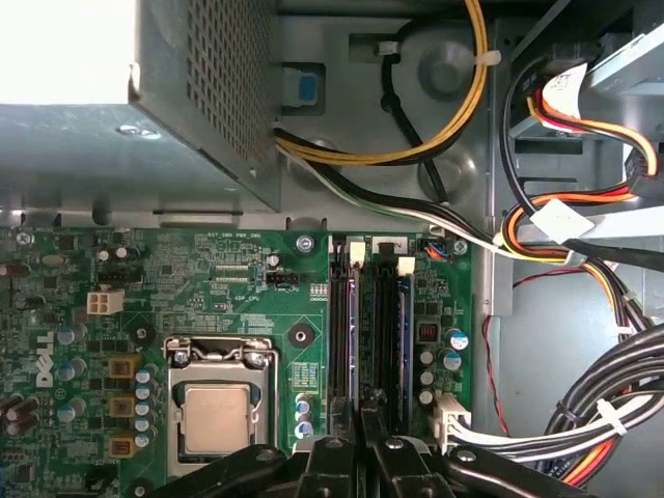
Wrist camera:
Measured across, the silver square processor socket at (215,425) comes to 0.030 m.
